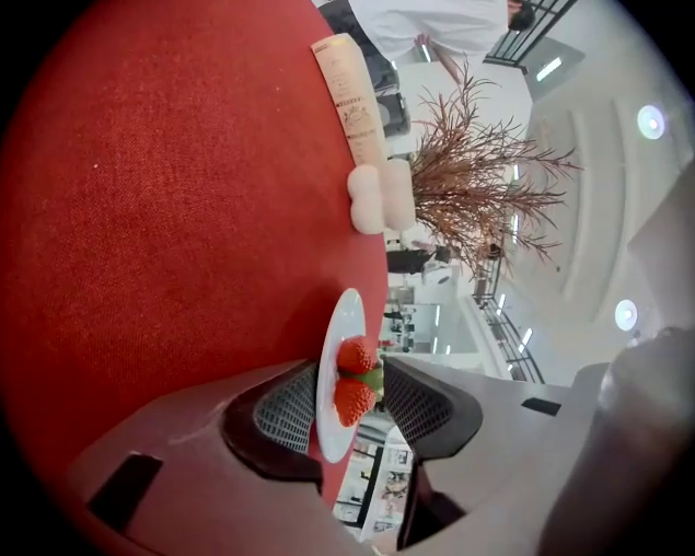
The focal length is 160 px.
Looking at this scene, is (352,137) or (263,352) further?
(352,137)

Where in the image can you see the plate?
[344, 317]

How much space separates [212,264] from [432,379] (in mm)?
110

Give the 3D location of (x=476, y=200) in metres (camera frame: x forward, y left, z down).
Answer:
(0.144, -0.142, -0.085)

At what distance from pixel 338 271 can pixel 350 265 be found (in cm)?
3.8

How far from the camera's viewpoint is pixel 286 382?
0.252 ft

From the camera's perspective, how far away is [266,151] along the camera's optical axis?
7.2cm

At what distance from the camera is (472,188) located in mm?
140

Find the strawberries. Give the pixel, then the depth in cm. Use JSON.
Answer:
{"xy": [356, 398], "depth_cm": 11.2}

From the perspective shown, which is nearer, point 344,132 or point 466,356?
point 344,132

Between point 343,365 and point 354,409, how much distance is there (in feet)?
0.124

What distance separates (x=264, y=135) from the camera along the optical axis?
2.69 inches

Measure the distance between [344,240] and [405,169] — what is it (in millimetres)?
108

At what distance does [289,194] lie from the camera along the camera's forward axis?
0.092 m

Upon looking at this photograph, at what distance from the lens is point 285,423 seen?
73 millimetres

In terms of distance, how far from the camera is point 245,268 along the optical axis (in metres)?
0.067

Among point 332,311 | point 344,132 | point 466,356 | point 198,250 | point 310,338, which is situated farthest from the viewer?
point 466,356

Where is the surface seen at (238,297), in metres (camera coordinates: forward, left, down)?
(0.062, 0.046, 0.008)

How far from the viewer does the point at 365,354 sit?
0.125 metres
